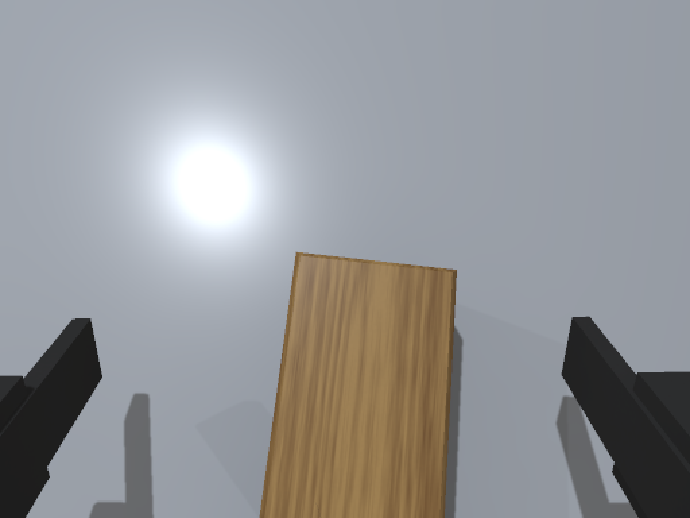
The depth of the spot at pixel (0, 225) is 17 centimeters.
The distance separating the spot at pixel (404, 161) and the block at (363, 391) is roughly 8 centimeters.
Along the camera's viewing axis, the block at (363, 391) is 13 centimeters out.
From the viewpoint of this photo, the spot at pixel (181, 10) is 19 centimeters away.
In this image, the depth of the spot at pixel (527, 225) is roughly 17 centimeters.
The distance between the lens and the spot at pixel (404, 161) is 18 centimeters.
